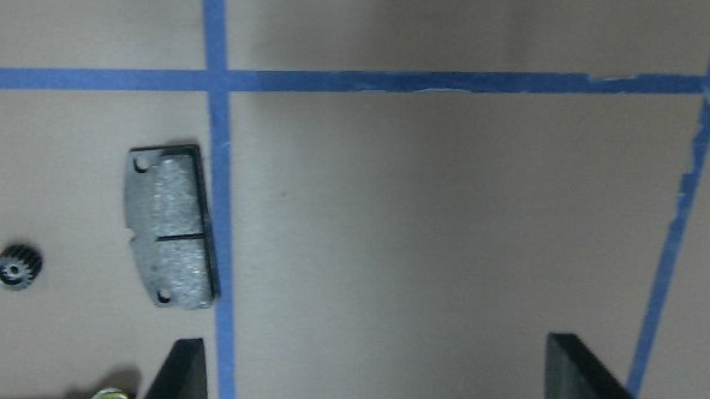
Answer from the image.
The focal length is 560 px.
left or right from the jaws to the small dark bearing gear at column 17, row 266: left
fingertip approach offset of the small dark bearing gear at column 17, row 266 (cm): 12.0
